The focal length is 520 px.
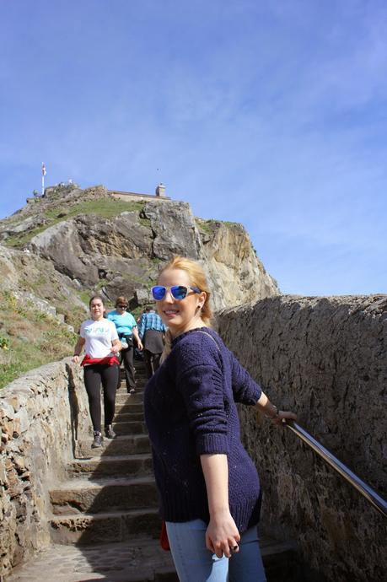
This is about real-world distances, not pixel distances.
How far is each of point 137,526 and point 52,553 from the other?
30.9 inches

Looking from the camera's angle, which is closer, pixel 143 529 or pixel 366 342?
pixel 366 342

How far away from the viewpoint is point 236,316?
443cm

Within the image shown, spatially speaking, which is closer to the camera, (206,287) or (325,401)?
(206,287)

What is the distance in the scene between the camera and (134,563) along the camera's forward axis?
12.4ft

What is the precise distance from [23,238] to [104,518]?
2663 centimetres

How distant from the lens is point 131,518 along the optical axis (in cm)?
455

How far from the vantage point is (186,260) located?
7.00ft

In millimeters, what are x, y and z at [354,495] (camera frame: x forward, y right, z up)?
(2268, 702, -892)

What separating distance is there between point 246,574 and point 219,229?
1405 inches

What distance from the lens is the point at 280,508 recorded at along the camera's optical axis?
10.7ft

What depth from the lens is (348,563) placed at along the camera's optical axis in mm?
2322

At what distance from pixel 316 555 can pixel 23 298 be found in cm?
1332

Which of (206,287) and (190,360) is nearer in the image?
(190,360)

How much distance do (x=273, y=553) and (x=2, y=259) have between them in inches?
636

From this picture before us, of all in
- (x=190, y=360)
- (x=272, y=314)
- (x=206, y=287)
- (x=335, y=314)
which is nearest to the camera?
(x=190, y=360)

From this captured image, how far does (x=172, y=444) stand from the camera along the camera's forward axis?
5.70 feet

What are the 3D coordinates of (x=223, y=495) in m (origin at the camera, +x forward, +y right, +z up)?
(1.58, 0.09, -0.62)

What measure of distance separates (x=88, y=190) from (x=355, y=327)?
39397 mm

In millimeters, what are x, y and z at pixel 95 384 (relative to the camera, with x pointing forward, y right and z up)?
(5852, -1101, -1049)

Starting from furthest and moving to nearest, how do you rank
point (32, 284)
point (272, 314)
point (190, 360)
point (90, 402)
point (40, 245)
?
point (40, 245)
point (32, 284)
point (90, 402)
point (272, 314)
point (190, 360)

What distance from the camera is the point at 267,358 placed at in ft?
11.3

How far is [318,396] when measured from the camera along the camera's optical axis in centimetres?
260
